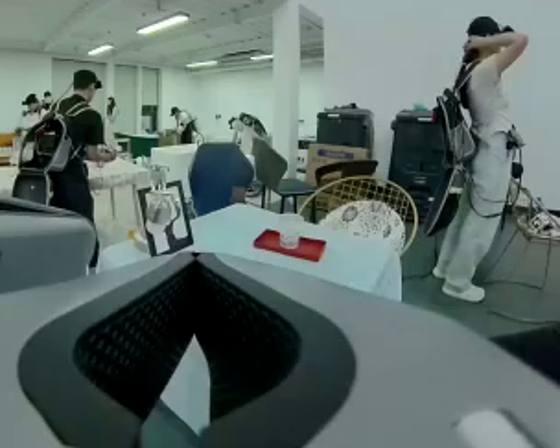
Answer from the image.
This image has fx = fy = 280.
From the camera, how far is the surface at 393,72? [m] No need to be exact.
approximately 3.0m
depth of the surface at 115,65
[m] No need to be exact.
approximately 4.5m
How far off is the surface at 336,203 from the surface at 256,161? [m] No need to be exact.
approximately 1.0m
